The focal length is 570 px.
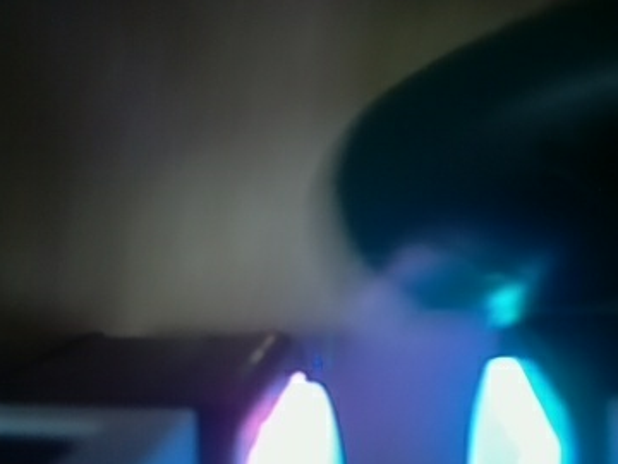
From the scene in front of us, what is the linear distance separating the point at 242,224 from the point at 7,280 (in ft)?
0.120

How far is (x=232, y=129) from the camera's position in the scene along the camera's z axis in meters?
0.071

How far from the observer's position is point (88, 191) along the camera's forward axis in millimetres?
78

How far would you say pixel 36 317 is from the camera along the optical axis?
0.081m

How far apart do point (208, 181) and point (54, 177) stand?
23 mm

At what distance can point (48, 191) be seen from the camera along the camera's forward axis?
8.0 cm

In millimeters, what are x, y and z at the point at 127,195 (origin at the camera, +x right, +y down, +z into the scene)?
(-24, -5, 76)

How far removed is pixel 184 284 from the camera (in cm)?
7.4

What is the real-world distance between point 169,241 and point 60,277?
1.7 centimetres

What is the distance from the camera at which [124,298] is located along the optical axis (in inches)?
3.02

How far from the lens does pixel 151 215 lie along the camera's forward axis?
0.075 metres

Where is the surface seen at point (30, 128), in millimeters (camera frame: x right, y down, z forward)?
(-39, -14, 80)

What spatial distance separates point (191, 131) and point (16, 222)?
1.16 inches

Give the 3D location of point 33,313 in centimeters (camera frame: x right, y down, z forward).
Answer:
(-3.8, 1.1, 8.1)

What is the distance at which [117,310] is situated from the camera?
77 millimetres

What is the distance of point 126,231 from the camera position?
7.6 cm
